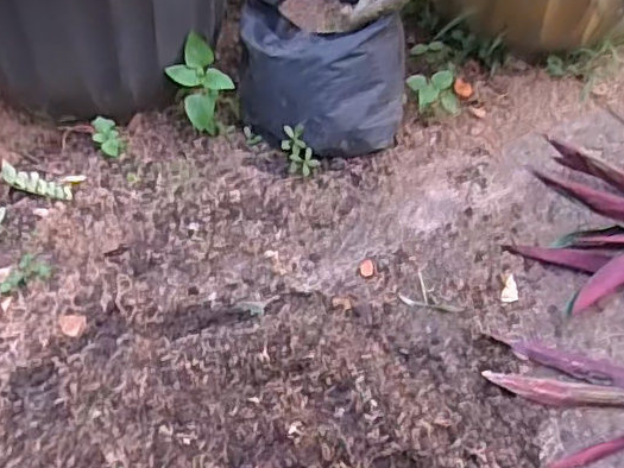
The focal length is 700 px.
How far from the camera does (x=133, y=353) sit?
65.4 cm

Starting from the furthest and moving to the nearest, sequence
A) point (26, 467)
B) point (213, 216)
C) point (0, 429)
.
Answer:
point (213, 216), point (0, 429), point (26, 467)

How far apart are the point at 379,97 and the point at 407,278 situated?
241 millimetres

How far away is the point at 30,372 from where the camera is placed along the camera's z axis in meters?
0.713

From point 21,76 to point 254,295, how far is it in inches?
16.31

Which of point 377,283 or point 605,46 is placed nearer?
point 377,283

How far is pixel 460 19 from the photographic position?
3.383 ft

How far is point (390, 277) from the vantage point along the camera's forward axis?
2.676 ft

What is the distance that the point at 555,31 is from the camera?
3.314ft

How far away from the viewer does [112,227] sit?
851 mm

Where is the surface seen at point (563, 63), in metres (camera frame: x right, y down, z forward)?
(0.374, -0.254, 1.054)

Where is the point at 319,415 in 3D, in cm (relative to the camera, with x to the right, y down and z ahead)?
(0.6, 15.0, 58.0)

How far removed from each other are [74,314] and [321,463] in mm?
351

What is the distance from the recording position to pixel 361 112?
0.890m

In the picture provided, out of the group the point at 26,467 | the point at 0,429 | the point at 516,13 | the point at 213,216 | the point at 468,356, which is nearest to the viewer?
the point at 26,467

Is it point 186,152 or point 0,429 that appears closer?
point 0,429

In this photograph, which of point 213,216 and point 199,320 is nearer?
point 199,320

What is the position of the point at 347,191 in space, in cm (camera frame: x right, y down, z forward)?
(4.5, -5.4, 89.8)

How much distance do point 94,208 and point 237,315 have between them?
24.6cm

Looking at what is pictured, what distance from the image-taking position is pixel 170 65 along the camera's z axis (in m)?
0.904

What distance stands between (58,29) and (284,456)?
0.563m

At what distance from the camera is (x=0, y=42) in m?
0.844

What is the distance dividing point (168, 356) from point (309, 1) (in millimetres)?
642
